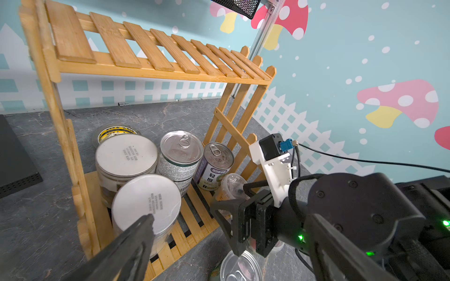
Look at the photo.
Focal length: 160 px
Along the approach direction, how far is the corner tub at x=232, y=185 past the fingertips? 18.8 cm.
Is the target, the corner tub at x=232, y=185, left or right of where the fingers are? Right.
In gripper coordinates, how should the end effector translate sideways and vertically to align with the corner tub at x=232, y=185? 1.1 cm right / 14.6 cm down.
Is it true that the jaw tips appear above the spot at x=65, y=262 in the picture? Yes.
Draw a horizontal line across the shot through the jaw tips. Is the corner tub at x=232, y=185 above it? Yes.
